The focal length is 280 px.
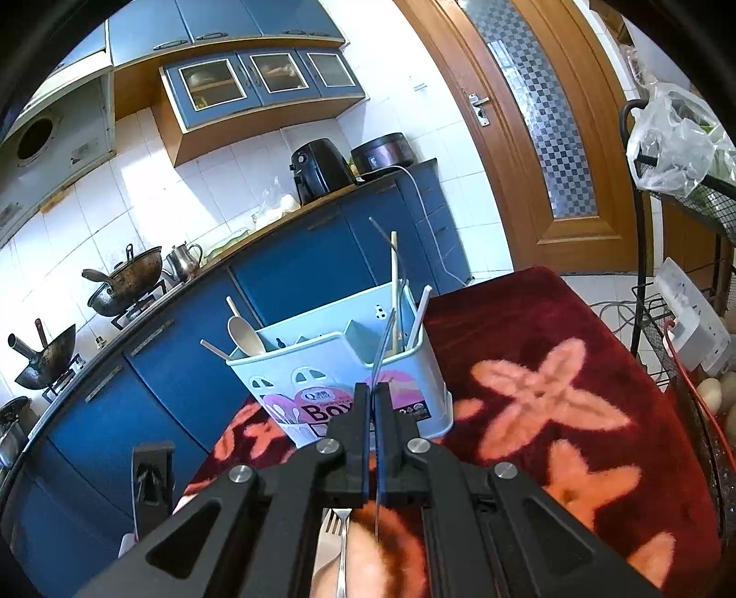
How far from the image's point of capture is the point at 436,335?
396 millimetres

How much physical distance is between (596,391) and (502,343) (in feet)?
0.454

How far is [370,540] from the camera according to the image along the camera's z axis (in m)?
0.172

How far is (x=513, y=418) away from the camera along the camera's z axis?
8.86 inches

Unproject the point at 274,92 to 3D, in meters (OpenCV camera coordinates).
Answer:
(-0.425, -1.019, 0.909)

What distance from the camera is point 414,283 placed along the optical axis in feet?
4.190

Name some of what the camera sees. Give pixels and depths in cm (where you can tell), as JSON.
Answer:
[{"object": "power strip", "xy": [690, 318]}, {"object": "wooden door", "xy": [543, 138], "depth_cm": 92.6}]

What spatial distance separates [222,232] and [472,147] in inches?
51.35

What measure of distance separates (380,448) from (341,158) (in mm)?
1341

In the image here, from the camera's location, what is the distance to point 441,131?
122.9 cm

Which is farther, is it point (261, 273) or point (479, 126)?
point (479, 126)

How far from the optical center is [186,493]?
28.0 centimetres

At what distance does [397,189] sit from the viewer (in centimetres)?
118.0

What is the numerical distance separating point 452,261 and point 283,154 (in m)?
1.122

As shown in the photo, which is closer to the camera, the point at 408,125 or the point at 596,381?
the point at 596,381

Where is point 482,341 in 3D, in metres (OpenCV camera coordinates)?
(0.145, 0.028, 0.340)

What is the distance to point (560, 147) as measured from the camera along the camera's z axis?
90.2cm

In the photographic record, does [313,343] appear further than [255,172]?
No
